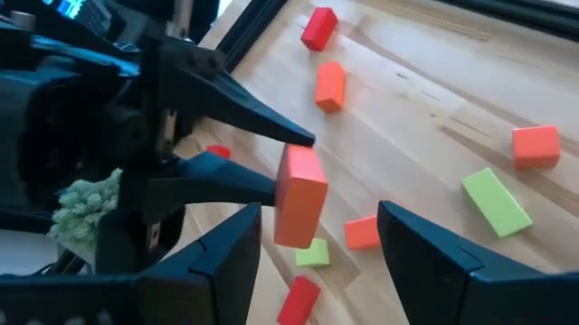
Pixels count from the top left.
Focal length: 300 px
Would you say the orange block at (330, 85) is wider than 1.9 centimeters? -> yes
closer to camera: the orange bar at (360, 229) or the orange block at (330, 85)? -> orange bar
Tell me how long the orange block at (330, 85) is, end to end. Measure in centimeters. Just the number. -> 7.2
Tell me the distance from the viewpoint to the red block at (322, 23). Measure in centimeters. Just the number. -> 46.2
